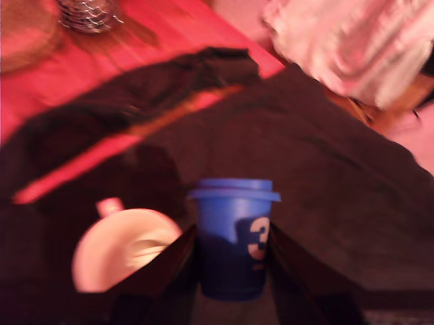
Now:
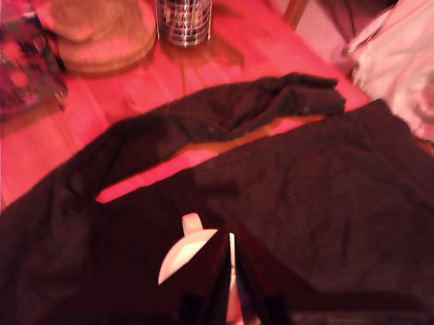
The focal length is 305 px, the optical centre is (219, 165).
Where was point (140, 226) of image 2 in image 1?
[64, 221]
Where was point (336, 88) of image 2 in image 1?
[250, 57]
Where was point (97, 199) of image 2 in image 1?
[15, 202]
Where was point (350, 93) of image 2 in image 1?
[266, 61]
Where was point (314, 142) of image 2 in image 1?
[234, 112]
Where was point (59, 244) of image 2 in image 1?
out of view
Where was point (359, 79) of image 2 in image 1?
[279, 45]
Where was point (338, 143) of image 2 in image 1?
[257, 109]
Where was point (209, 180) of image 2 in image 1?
[132, 164]
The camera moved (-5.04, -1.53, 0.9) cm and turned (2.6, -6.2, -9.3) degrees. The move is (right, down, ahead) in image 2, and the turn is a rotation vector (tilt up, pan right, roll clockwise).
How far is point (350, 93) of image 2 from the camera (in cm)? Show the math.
Same point in image 1: (266, 61)
Lens distortion: small
Corrected for the turn = (266, 61) rotated by (-2.6, 6.2, 9.3) degrees = (315, 85)
Parallax in x = 315 - 350 = -35 px
Pixels from centre = 315 - 219 = 96 px
Depth = (focal length * move right - pixels from centre * move ahead) / parallax = (305 * (-5.04) - 96 * 0.9) / (-35) = (-1537.2 - 86.4) / (-35) = -1623.6 / (-35) = 46.4 cm
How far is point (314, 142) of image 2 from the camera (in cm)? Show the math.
Same point in image 1: (234, 112)
Lens distortion: small
Corrected for the turn = (234, 112) rotated by (-2.6, 6.2, 9.3) degrees = (274, 131)
Parallax in x = 274 - 314 = -40 px
Pixels from centre = 274 - 219 = 55 px
Depth = (focal length * move right - pixels from centre * move ahead) / parallax = (305 * (-5.04) - 55 * 0.9) / (-40) = (-1537.2 - 49.5) / (-40) = -1586.7 / (-40) = 39.7 cm
